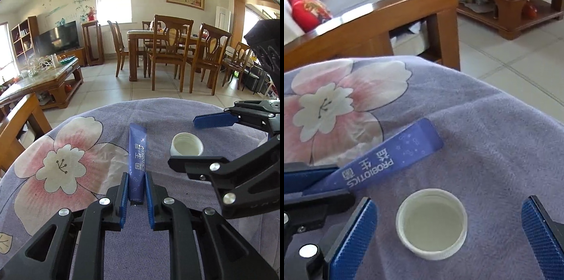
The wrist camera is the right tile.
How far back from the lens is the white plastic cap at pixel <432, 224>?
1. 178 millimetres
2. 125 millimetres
2. 125 millimetres
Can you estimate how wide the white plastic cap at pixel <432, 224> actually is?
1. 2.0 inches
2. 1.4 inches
2. 1.4 inches
